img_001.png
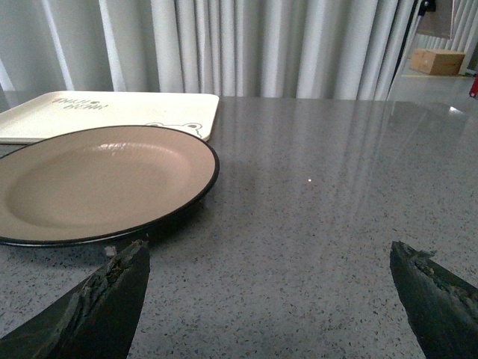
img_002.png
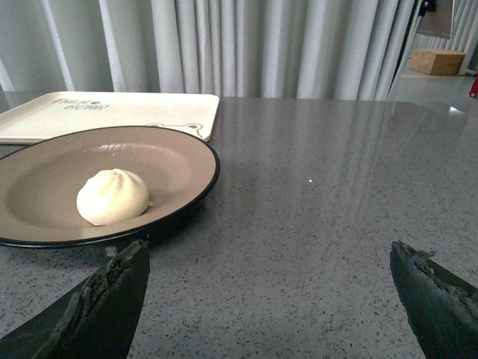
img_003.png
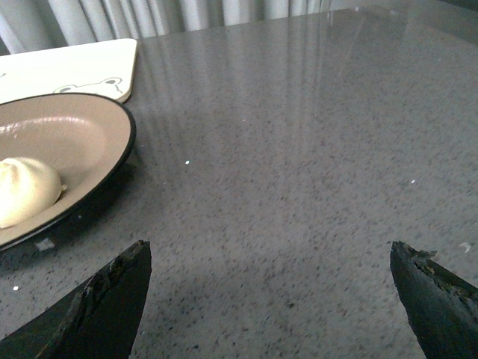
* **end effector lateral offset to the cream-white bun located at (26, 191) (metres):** 0.155 left
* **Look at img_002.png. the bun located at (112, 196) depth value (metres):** 0.234
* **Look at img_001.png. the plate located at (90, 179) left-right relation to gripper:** left
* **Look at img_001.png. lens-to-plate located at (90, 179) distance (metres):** 0.321
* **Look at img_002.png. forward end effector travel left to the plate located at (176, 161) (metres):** 0.226
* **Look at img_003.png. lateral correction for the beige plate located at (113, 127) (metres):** 0.125 left
